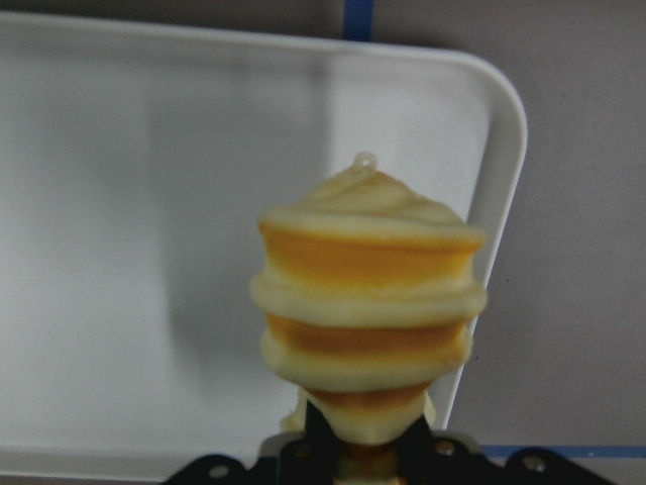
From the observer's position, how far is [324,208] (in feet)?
0.363

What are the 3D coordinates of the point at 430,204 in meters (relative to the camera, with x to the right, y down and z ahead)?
(0.028, -0.010, 0.126)

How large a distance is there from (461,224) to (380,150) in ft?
0.255

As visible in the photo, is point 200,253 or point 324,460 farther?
point 200,253

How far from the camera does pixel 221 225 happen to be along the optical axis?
214 millimetres

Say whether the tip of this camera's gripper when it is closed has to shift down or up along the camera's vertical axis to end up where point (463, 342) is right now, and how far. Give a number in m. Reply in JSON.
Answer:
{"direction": "up", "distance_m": 0.033}

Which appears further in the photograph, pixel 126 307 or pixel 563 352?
pixel 563 352

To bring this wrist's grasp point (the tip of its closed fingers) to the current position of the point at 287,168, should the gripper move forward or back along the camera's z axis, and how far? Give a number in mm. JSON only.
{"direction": "forward", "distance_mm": 43}

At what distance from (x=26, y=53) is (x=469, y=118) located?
0.579 ft

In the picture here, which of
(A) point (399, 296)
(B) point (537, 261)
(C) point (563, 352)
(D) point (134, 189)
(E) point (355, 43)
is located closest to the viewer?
(A) point (399, 296)

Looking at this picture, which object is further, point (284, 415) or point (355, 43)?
point (284, 415)

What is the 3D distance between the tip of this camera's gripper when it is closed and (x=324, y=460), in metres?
0.051

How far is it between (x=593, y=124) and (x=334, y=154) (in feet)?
0.366

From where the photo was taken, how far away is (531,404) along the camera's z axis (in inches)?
10.82

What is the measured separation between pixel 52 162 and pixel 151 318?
8.6cm

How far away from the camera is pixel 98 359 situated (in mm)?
245

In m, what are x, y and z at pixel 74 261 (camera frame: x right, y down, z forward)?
(-0.117, 0.009, 0.219)

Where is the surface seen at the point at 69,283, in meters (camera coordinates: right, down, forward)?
(-0.122, 0.020, 0.224)

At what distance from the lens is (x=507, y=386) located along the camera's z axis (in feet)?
0.878

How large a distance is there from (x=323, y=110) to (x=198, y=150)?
55 mm

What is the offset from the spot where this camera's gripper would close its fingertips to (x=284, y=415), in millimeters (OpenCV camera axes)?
(-35, 42, 109)

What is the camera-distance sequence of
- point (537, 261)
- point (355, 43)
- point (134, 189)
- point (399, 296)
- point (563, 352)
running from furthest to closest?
point (563, 352) → point (537, 261) → point (134, 189) → point (355, 43) → point (399, 296)

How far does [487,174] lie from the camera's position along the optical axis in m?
0.207

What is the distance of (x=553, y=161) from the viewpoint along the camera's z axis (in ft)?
0.681

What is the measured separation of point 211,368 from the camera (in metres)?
0.251

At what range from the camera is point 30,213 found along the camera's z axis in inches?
8.16

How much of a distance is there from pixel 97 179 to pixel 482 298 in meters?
0.165
